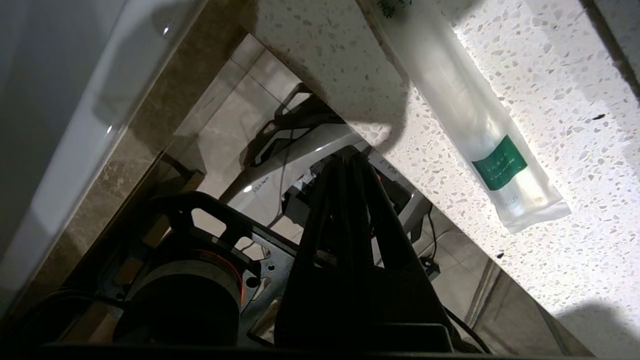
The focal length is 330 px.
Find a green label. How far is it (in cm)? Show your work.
Pixel: (503, 164)
Opposite edges: (482, 178), (518, 150)
Span in the image = sqrt((518 - 482)**2 + (178 - 150)**2) = 46 px
True span ~ 2.8 cm
Distance from the camera = focal length * true span / span in the image = 330 * 2.8 / 46 = 20.1 cm
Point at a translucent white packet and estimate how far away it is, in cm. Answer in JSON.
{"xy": [407, 21], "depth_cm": 16.3}
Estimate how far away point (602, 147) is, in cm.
20.5
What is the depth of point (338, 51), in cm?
19.0
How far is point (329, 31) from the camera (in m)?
0.184
